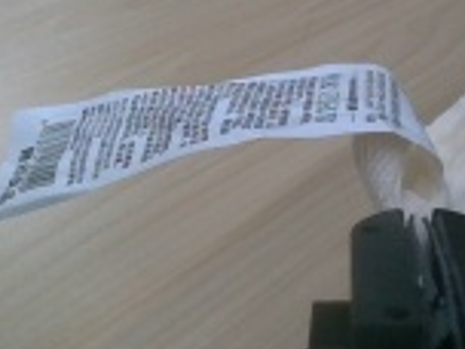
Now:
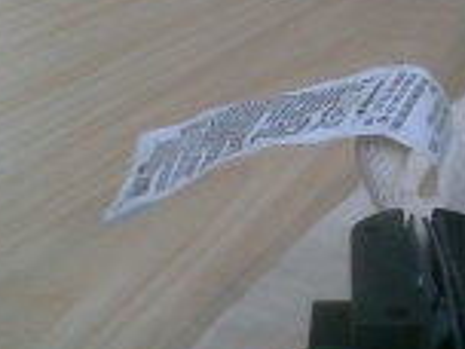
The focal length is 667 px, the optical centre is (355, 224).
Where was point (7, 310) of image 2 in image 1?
out of view
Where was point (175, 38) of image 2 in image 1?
[345, 179]
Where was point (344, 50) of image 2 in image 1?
out of view
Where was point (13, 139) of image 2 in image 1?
[200, 304]
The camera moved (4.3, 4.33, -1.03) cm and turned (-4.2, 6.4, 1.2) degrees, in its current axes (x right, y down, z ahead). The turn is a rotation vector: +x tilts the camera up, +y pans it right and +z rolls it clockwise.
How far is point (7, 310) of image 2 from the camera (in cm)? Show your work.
Same point in image 1: out of view, so can't triangulate
Estimated depth: about 19.4 cm
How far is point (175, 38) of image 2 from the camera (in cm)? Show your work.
Same point in image 1: (345, 179)
Lens distortion: small
Without the rotation = (345, 179) rotated by (4.2, -6.4, -1.2) degrees = (268, 130)
Shift in x = 268 - 175 = 93 px
Pixels from centre = 268 - 355 = -87 px
Depth = (focal length * move right - pixels from centre * move ahead) / shift = (667 * 4.3 - (-87) * (-1.03)) / 93 = (2868.1 - 89.61) / 93 = 2778.49 / 93 = 29.9 cm
